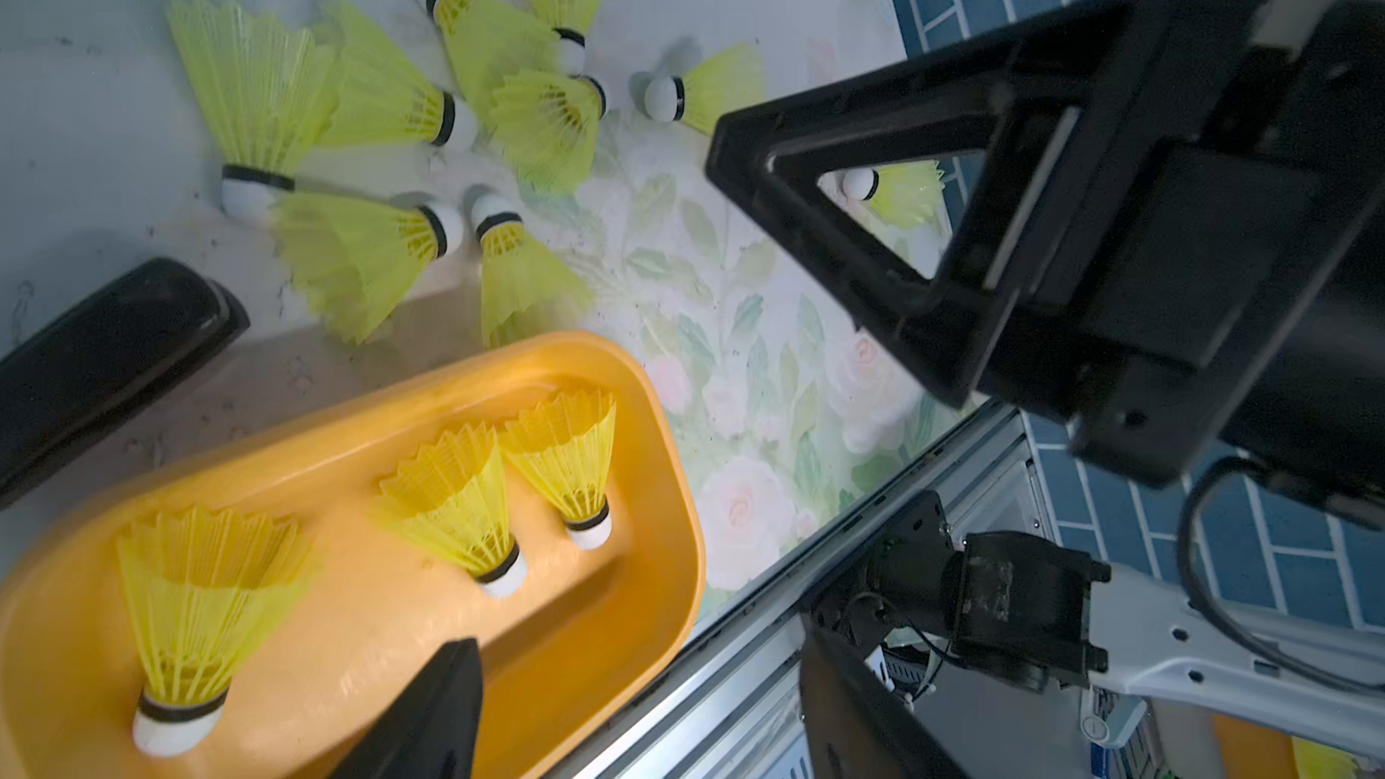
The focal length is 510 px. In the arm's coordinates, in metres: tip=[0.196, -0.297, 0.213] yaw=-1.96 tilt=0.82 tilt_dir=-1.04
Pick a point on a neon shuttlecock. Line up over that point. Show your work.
Neon shuttlecock: pixel (212, 571)
Spot straight below the gripper: (446, 527)
Gap right in the picture ~ -0.082 m
Gap up in the picture ~ -0.010 m
Picture right, in the arm's axes = (cos(yaw), sin(yaw)) = (cos(-1.96), sin(-1.96)) = (-0.379, -0.925)
Picture up, in the arm's axes = (-sin(yaw), cos(yaw)) = (0.925, -0.379)
Move = gap right * picture right + gap up * picture up = -0.082 * (-0.379, -0.925) + (-0.010) * (0.925, -0.379) = (0.022, 0.080) m
New position = tip + move = (0.196, -0.297) + (0.022, 0.080) = (0.218, -0.217) m
Length of the move = sqrt(0.022**2 + 0.080**2) = 0.083 m
Lined up already (within 0.02 m)? 0.083 >= 0.02, so no
